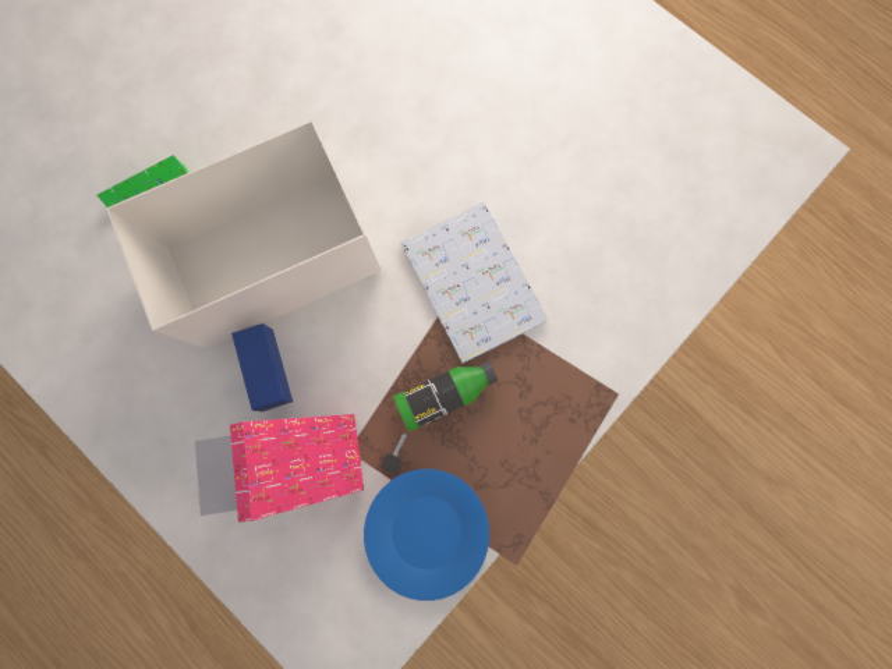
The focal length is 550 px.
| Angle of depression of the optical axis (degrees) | 80 |
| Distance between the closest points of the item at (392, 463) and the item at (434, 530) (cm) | 1.3 |
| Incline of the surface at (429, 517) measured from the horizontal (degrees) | 0 |
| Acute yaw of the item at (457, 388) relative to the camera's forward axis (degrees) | 70 |
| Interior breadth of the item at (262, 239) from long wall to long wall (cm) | 16.6 |
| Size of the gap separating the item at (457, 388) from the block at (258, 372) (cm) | 14.6 |
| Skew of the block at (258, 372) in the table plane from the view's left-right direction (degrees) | 72 |
